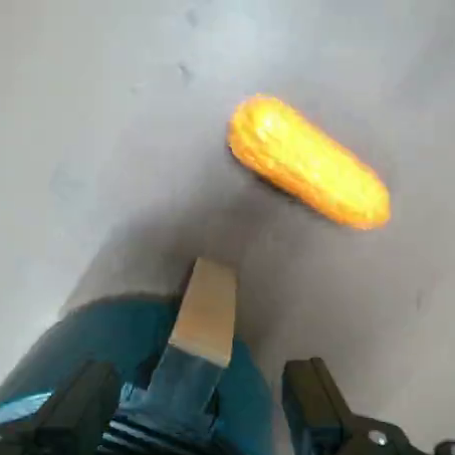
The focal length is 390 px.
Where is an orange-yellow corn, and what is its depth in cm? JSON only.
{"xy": [274, 141], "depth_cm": 24.4}
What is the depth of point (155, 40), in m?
0.263
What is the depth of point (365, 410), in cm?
37.1
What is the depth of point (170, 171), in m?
0.292
